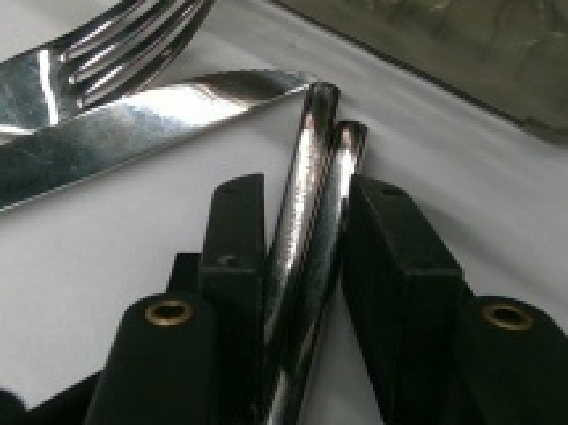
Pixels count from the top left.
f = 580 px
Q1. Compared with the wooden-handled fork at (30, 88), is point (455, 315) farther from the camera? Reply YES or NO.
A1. NO

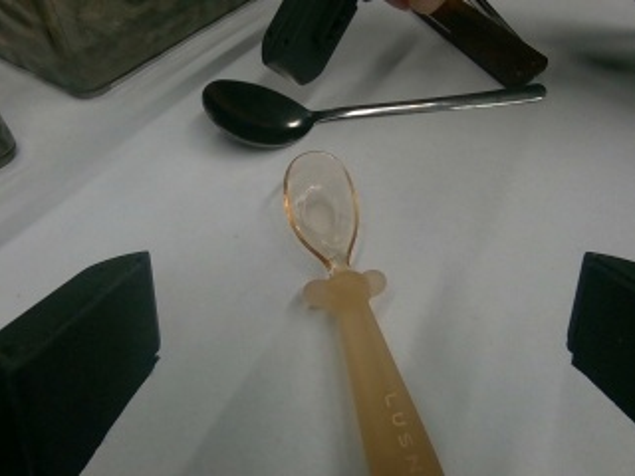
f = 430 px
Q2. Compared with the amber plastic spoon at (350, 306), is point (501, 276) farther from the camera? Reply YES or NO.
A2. YES

